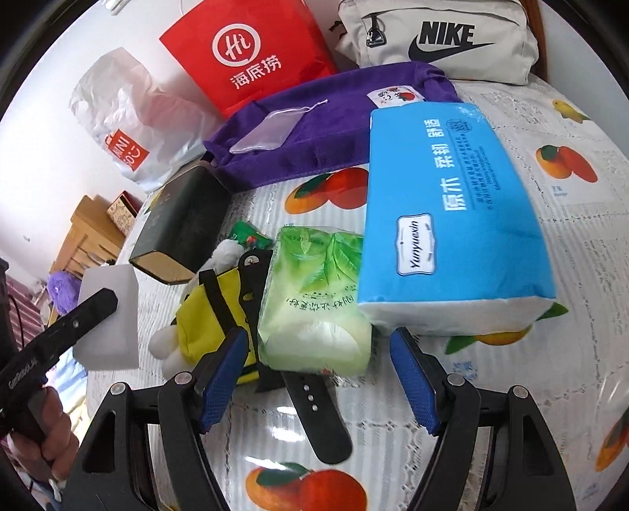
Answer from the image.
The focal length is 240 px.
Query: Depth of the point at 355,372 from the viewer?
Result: ~11.0 cm
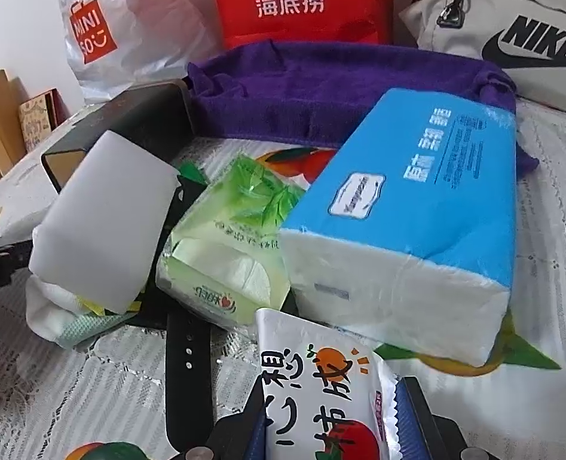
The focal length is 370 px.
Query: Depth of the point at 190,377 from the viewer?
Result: ~14.1 cm
